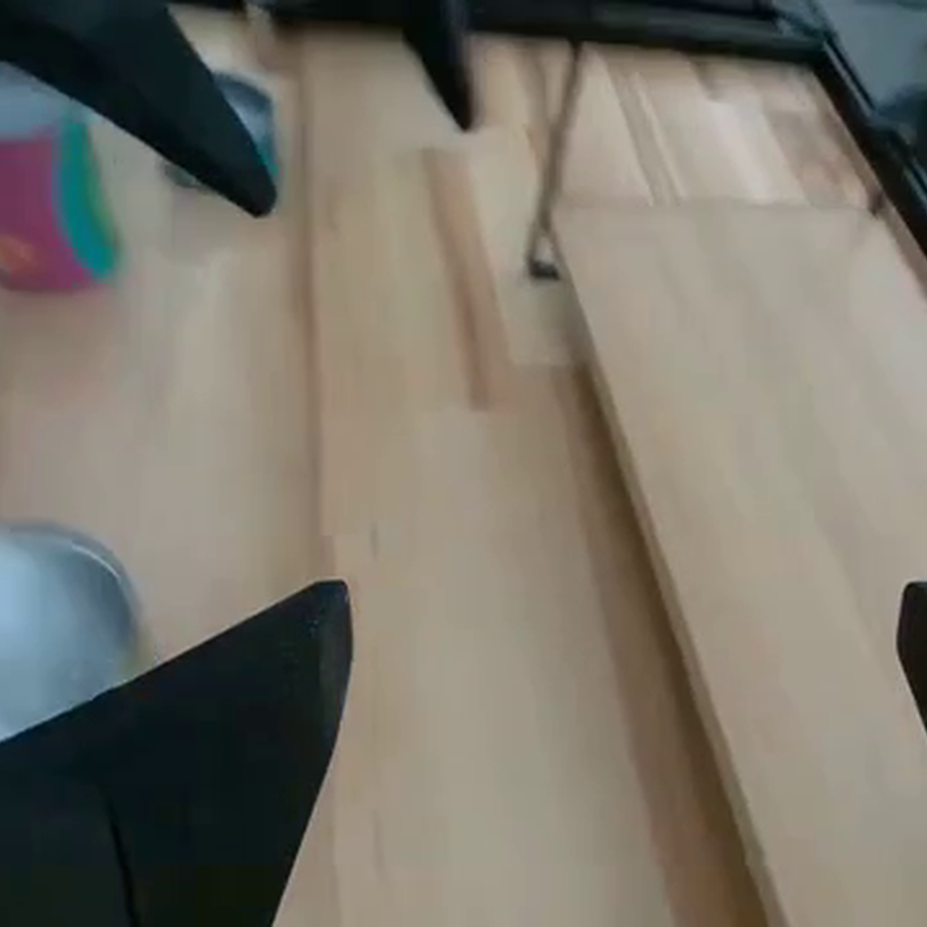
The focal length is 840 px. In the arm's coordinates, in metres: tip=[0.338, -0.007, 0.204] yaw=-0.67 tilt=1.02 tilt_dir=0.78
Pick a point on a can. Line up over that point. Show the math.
Can: pixel (3, 127)
Going straight down, the gripper lands at: (465, 905)
Offset right in the picture ≈ -0.211 m
Offset up in the picture ≈ 0.254 m
Picture right, in the arm's axes = (cos(yaw), sin(yaw)) = (cos(-0.67), sin(-0.67)) = (0.784, -0.621)
Picture up, in the arm's axes = (-sin(yaw), cos(yaw)) = (0.621, 0.784)
Move = offset right · picture right + offset up · picture up = -0.211 · (0.784, -0.621) + 0.254 · (0.621, 0.784) = (-0.008, 0.330) m
Target = tip + move = (0.338, -0.007) + (-0.008, 0.330) = (0.330, 0.323) m
Distance to move = √((-0.008)² + 0.330²) = 0.330 m
Lined up before the move (within 0.02 m)? 0.330 ≥ 0.02, so no
